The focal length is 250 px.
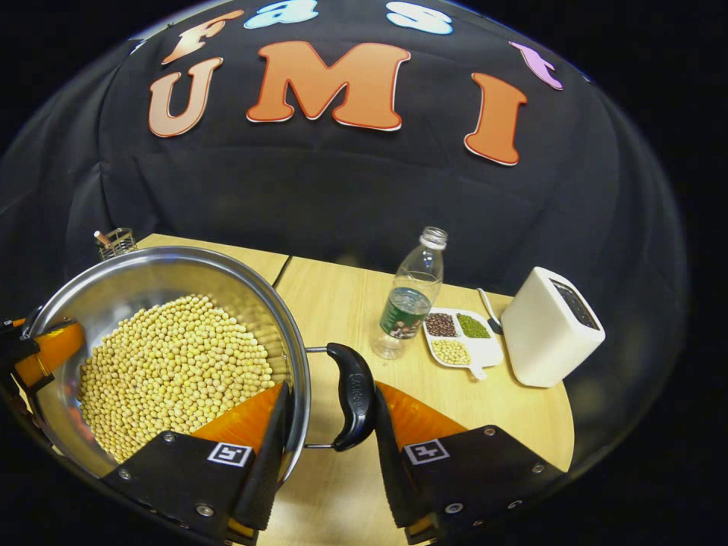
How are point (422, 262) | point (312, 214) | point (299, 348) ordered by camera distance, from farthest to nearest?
point (312, 214)
point (422, 262)
point (299, 348)

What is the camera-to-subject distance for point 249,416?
0.09m

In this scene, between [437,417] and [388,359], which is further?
[388,359]

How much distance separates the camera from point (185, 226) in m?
0.56

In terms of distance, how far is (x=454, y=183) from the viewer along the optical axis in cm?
51.7

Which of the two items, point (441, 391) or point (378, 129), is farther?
point (378, 129)

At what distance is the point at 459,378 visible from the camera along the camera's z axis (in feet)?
1.10

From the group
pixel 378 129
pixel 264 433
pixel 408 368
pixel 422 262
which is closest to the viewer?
pixel 264 433

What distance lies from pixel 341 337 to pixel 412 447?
319mm

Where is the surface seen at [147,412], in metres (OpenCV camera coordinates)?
(-0.162, 0.127, 0.098)

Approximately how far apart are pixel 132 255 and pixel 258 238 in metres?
0.46

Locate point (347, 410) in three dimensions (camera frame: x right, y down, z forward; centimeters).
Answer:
(-0.6, 8.3, 11.0)

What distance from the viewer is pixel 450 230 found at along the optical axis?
0.60m

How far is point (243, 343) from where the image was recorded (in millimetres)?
177

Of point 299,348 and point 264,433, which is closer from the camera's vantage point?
point 264,433

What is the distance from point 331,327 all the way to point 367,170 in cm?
38.7

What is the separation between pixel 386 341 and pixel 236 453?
0.965ft

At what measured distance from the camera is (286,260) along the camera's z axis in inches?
21.20

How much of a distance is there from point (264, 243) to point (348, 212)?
24.6 centimetres

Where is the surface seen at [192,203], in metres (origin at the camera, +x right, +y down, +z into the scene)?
(-0.465, -0.227, 0.522)

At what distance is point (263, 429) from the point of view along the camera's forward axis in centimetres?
7.7

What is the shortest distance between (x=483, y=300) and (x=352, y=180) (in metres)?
0.45

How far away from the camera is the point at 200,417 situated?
119mm
